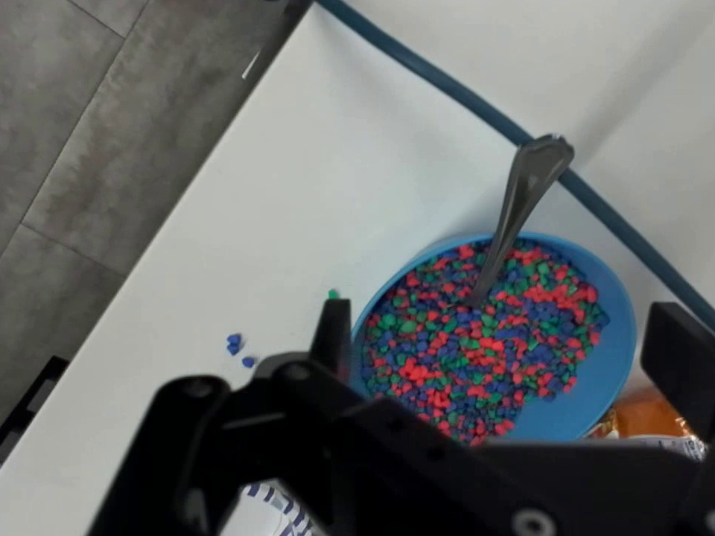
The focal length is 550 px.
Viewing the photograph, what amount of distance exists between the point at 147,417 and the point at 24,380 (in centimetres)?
158.4

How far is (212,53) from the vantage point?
1.16 m

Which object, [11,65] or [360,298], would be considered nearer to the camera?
[360,298]

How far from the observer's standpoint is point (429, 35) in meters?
0.30

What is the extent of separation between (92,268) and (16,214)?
19.0cm

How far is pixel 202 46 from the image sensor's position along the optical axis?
1155 millimetres

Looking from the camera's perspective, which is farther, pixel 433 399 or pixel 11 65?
pixel 11 65

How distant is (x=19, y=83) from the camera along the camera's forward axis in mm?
1135

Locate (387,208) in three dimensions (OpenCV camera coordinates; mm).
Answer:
(19, -37, 340)

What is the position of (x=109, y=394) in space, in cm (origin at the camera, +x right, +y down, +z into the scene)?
(-16.9, 8.7, 38.7)

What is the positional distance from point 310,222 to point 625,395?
0.28 m

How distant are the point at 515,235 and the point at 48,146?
120.6cm

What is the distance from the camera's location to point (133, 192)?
127.1 cm

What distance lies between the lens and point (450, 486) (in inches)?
2.94

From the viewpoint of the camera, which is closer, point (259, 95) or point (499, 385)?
point (259, 95)

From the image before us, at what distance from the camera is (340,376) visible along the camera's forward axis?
12.8 centimetres

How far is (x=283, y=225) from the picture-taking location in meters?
0.34

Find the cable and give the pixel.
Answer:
(465, 97)
